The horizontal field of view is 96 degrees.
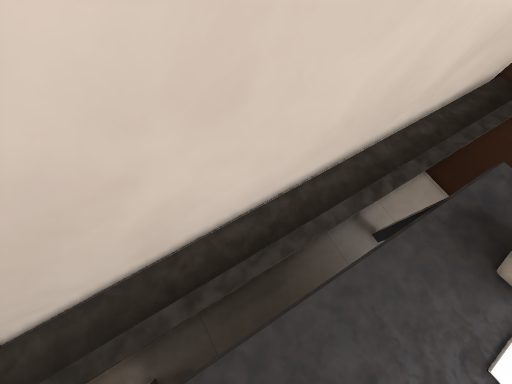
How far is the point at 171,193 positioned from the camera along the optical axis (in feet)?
1.288

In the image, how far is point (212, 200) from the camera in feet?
1.667

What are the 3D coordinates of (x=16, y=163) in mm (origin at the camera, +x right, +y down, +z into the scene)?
(-217, -26, 208)

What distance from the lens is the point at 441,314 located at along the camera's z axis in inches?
20.56

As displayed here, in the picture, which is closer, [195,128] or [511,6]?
[195,128]

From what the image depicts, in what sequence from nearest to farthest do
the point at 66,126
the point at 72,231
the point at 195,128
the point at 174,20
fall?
the point at 174,20, the point at 66,126, the point at 195,128, the point at 72,231

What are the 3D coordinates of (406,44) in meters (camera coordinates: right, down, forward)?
(0.257, -0.252, 0.394)

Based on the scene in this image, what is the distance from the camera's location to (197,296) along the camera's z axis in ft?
1.845

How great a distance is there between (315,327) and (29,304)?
58.6cm

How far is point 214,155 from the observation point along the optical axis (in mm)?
366

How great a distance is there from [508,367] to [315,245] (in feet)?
2.751

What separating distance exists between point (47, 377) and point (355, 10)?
91.1cm

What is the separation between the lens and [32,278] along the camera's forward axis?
383 mm

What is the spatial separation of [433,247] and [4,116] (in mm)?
784

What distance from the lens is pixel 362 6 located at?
0.271 meters

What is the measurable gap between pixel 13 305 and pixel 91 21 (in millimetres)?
542

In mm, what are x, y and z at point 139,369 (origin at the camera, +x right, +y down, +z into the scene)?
(-526, 802, 1040)

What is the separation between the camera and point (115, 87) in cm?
19.9

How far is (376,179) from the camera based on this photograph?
768 millimetres

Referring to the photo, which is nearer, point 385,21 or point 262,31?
point 262,31

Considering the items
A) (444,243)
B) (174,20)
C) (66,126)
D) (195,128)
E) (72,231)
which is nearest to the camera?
(174,20)

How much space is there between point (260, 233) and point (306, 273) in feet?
2.246

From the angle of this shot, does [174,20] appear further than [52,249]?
No
